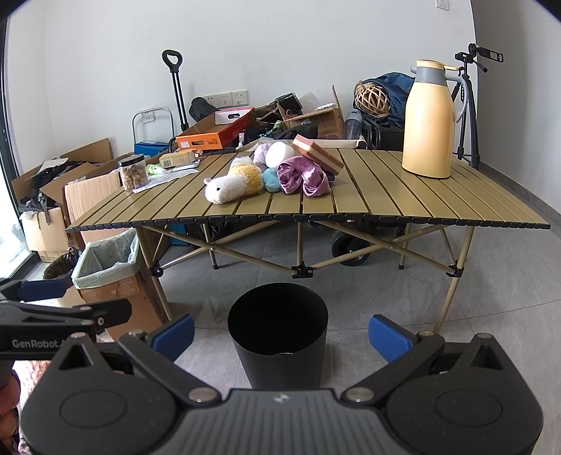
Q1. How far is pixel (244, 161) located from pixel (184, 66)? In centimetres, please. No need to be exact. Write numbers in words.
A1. one hundred fourteen centimetres

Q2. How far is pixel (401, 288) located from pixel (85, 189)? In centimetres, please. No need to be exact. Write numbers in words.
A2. one hundred forty-four centimetres

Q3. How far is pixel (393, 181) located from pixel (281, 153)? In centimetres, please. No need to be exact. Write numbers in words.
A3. twenty-eight centimetres

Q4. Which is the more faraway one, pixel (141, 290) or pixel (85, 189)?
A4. pixel (85, 189)

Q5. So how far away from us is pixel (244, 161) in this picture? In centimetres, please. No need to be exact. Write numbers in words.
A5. sixty-two centimetres

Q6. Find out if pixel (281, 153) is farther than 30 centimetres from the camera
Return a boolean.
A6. true

